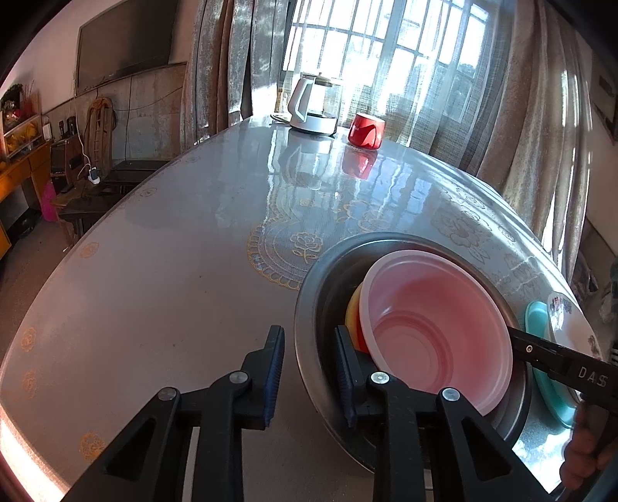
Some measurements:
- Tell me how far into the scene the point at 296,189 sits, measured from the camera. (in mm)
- Maybe 308 mm.
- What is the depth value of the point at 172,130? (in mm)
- It's about 1022 mm away.
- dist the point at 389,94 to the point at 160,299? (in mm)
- Close to 1137 mm.
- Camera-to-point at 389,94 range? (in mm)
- Looks like 799 mm.
